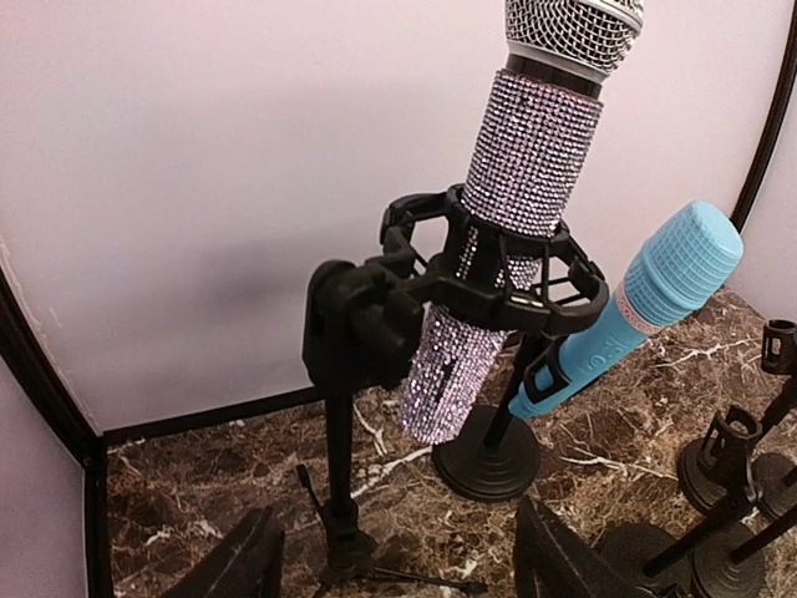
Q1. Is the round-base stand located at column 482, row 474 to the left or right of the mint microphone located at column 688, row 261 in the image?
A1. Left.

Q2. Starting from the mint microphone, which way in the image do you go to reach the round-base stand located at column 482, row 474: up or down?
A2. Down.

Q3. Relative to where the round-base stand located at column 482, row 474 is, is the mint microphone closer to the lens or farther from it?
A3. Closer.

